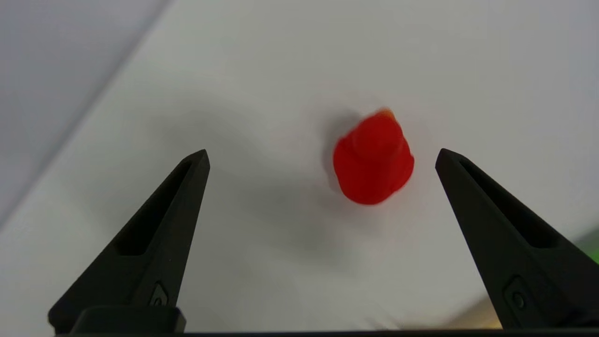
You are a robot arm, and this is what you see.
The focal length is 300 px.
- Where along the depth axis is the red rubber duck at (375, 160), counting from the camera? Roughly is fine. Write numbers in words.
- six inches
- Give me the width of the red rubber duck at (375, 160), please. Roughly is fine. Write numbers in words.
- two inches
